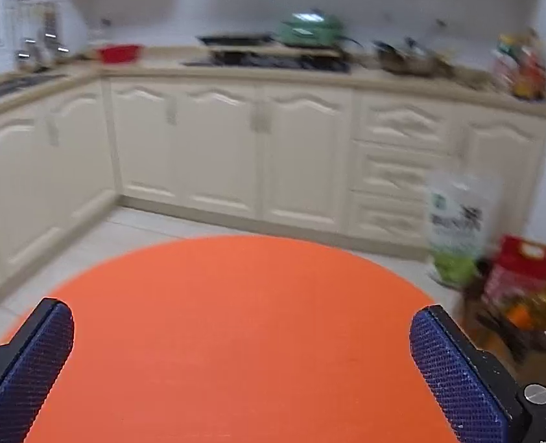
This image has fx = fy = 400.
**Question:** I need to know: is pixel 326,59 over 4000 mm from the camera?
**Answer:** no

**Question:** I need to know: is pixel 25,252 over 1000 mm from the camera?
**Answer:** yes

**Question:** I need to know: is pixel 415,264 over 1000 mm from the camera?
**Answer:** yes

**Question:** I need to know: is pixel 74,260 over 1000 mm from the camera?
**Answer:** yes

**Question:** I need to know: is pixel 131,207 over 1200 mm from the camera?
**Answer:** yes

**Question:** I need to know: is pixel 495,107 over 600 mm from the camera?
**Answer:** yes

